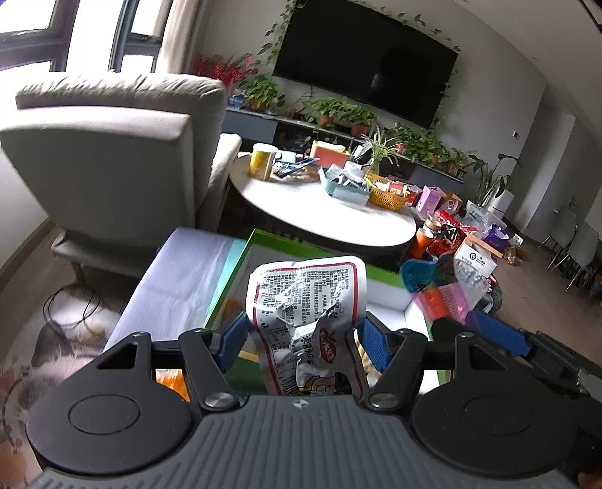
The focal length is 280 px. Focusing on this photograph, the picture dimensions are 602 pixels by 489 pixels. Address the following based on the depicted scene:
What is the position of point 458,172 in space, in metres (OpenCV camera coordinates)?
(1.688, -0.846, 2.596)

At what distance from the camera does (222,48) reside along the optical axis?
1.950 metres

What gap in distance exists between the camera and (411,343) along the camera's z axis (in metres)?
0.087

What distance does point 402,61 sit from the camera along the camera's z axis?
205.2 cm

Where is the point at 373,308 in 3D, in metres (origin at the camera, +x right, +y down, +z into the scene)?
(0.116, 0.091, 0.440)

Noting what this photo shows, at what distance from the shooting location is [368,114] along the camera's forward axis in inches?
88.74

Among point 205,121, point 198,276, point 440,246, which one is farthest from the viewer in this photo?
point 440,246

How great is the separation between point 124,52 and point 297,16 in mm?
1455

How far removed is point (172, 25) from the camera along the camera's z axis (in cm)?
146.6

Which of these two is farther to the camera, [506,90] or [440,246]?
[506,90]

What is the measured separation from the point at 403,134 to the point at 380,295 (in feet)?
7.960

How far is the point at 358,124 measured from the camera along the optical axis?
2323 millimetres

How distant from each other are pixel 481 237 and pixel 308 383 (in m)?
2.586

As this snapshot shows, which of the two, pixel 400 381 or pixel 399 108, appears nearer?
pixel 400 381

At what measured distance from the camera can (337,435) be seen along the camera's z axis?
0.154 feet

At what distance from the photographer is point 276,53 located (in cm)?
202.6

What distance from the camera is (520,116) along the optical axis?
7.672ft

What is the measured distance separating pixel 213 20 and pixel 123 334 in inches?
105.60

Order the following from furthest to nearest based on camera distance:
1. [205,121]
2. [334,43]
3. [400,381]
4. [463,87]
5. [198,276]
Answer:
[463,87] → [334,43] → [205,121] → [198,276] → [400,381]

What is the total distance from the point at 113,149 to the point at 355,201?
2.631 feet

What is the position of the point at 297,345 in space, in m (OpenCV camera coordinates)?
(-0.001, 0.044, 0.130)

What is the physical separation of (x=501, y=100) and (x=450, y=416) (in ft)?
11.756

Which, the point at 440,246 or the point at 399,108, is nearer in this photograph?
the point at 440,246
